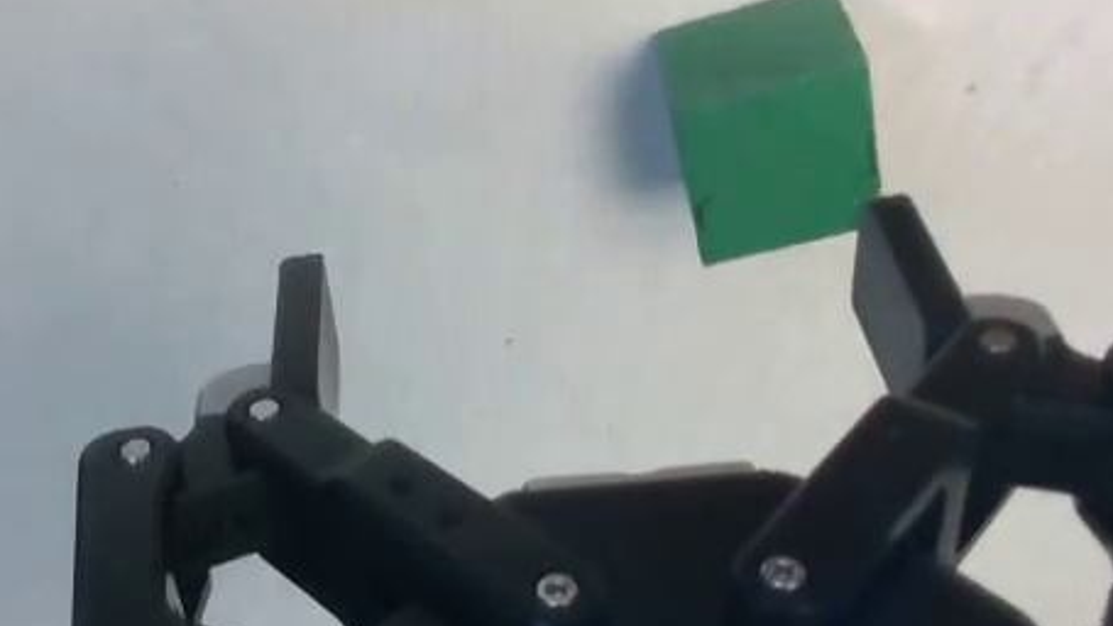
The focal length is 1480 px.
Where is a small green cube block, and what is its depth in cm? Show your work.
Location: (766, 123)
Edge pixels: (747, 6), (804, 244)
Size in the image = sqrt((804 - 747)^2 + (244 - 6)^2) = 245 px
Physical size: about 6.8 cm
Depth = focal length * physical size / size in the image = 1480 * 6.8 / 245 = 41.1 cm
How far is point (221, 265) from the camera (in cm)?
48.4
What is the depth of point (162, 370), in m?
0.51
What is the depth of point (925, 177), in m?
0.45
